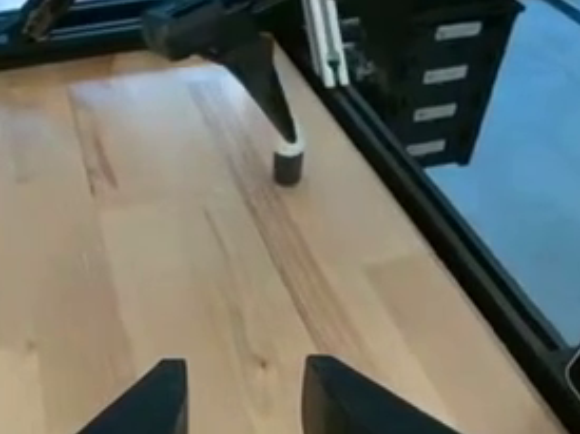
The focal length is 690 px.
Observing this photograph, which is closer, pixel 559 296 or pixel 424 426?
pixel 424 426

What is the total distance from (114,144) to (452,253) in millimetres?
243

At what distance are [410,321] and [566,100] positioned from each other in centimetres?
209.7

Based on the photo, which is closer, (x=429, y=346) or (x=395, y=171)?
(x=429, y=346)

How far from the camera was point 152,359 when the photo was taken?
0.348m

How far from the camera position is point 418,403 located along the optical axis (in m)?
0.347

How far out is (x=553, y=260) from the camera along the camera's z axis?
1.711m

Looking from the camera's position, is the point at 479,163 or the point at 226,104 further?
the point at 479,163

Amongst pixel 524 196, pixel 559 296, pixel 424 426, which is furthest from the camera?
pixel 524 196

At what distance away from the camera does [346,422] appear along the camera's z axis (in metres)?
0.083

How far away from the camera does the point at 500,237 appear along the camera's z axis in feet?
5.779

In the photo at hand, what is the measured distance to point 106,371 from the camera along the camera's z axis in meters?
0.337

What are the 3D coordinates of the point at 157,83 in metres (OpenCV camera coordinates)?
(-0.111, -0.111, 0.563)

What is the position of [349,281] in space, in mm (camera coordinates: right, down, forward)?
(32, 38, 407)

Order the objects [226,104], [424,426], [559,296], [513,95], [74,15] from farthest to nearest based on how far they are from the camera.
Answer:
[513,95] → [559,296] → [74,15] → [226,104] → [424,426]

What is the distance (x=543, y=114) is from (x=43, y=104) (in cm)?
194.6

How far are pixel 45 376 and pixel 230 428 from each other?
100 millimetres

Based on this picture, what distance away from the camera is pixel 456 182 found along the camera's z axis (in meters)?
1.918

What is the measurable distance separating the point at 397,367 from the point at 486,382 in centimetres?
4.4

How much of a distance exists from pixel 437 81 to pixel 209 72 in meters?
0.257

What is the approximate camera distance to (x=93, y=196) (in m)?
0.445

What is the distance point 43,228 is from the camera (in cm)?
41.6

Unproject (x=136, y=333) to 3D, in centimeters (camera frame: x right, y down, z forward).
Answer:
(-8.3, 6.3, 35.9)
